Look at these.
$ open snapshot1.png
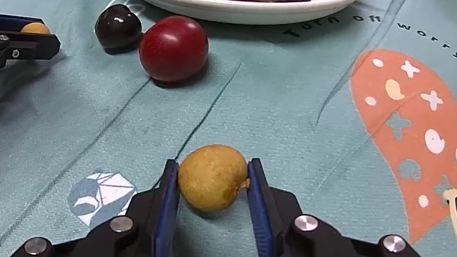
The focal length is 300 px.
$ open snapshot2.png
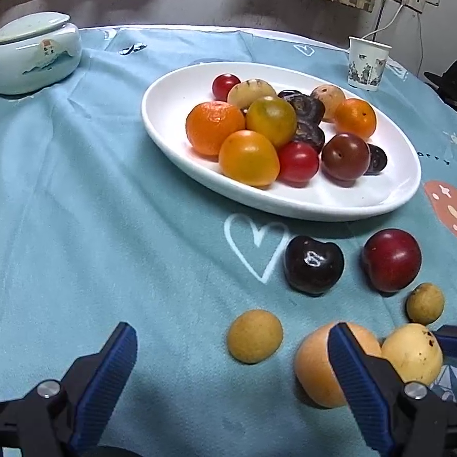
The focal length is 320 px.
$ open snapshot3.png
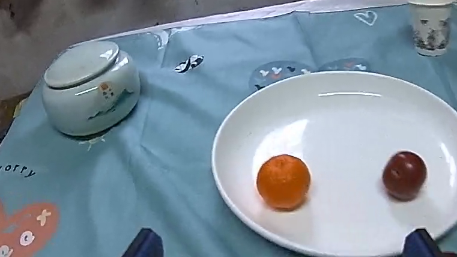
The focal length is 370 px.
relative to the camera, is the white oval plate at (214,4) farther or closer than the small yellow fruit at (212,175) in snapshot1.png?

farther

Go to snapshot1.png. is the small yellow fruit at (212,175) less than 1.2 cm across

no

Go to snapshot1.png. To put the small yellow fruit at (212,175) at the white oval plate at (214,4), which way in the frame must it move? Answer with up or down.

up

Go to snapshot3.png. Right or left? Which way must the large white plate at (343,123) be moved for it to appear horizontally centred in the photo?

left

